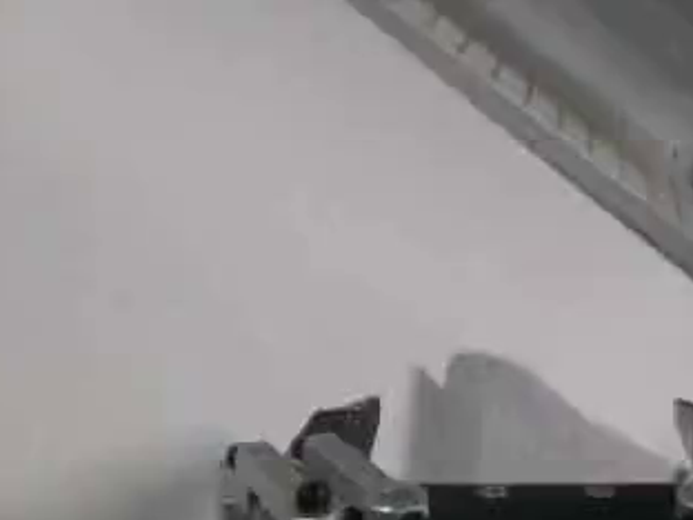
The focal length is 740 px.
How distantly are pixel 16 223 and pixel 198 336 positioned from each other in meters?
0.071

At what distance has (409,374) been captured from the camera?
325mm

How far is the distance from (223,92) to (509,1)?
3.248 feet

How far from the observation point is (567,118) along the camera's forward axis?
107.0cm

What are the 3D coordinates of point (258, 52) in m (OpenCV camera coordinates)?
(-0.054, -0.133, 0.483)

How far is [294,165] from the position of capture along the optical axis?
0.403 m

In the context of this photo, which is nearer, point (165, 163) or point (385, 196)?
point (165, 163)

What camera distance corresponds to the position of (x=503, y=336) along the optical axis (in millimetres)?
388

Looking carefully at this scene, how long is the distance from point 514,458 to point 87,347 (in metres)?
0.178

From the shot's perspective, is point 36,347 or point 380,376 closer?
point 36,347

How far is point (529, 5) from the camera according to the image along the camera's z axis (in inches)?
49.55

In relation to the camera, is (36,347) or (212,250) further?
(212,250)

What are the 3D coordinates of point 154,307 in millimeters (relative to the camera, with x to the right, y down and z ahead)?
(-66, 17, 278)

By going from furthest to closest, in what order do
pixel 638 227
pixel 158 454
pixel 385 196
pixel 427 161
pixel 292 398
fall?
pixel 638 227 > pixel 427 161 > pixel 385 196 > pixel 292 398 > pixel 158 454

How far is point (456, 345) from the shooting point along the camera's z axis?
0.360 meters

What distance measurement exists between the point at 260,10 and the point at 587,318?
1.029ft

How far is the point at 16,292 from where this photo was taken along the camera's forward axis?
253 millimetres

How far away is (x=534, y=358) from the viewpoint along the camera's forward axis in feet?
1.279

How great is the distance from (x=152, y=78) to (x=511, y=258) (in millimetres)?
235

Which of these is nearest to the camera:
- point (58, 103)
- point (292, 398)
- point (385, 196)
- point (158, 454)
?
point (158, 454)

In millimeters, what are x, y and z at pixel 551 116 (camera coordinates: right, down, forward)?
(298, -209, 1029)

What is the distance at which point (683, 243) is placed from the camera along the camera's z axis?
3.225 ft

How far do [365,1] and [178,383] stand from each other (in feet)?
2.697
